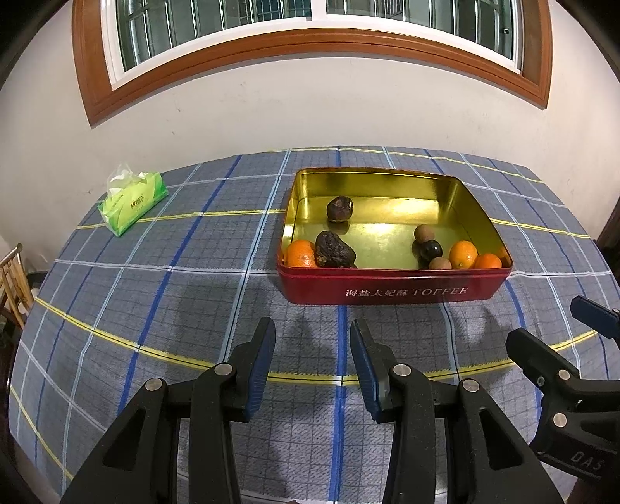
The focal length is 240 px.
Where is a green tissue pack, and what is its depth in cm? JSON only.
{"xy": [132, 195], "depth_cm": 32.2}
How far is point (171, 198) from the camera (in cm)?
38.5
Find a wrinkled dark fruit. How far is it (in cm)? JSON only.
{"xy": [332, 252], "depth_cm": 19.7}
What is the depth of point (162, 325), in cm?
21.2
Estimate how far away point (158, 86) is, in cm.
40.7
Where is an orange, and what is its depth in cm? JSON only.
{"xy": [464, 252], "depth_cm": 21.4}
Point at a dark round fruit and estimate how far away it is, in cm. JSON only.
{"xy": [429, 249], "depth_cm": 23.4}
